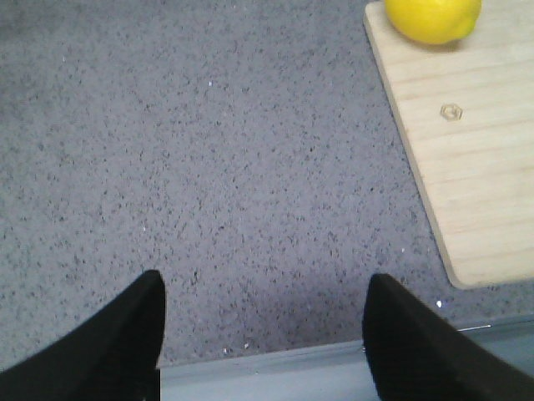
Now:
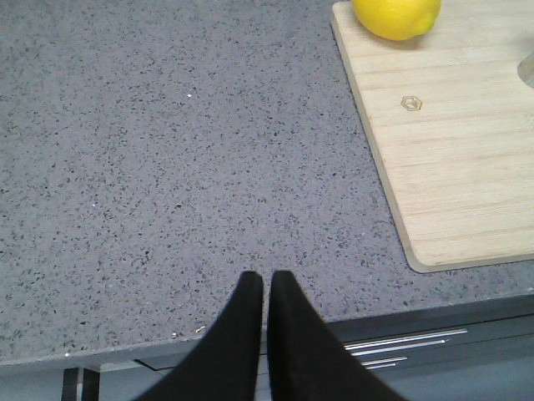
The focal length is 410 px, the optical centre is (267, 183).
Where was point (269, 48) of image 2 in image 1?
[302, 57]
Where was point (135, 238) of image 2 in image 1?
[184, 260]
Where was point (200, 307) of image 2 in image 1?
[247, 325]
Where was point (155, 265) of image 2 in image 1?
[204, 285]
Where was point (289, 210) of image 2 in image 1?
[327, 227]
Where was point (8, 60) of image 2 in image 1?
[54, 89]
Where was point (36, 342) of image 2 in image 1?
hidden
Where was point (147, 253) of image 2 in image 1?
[195, 274]
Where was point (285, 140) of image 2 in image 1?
[321, 156]
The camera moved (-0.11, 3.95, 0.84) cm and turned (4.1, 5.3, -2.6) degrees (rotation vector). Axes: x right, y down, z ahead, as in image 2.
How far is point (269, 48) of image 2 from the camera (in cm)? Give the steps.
In image 1: (302, 57)
Lens distortion: small
With the camera's turn undone = (302, 57) rotated by (-4.1, -5.3, 2.6) degrees = (269, 90)
Parallax in y = 90 - 48 = 42 px
Pixels from centre = 90 - 183 = -93 px
Depth = (focal length * move down - pixels from centre * move ahead) / parallax = (410 * 3.95 - (-93) * 0.84) / 42 = (1619.5 - (-78.12)) / 42 = 1697.62 / 42 = 40.4 cm
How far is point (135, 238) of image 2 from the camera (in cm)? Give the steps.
In image 1: (184, 260)
Lens distortion: small
With the camera's turn undone = (184, 260) rotated by (-4.1, -5.3, 2.6) degrees = (138, 288)
Parallax in y = 288 - 238 = 50 px
Pixels from centre = 288 - 183 = 105 px
Depth = (focal length * move down - pixels from centre * move ahead) / parallax = (410 * 3.95 - 105 * 0.84) / 50 = (1619.5 - 88.2) / 50 = 1531.3 / 50 = 30.6 cm
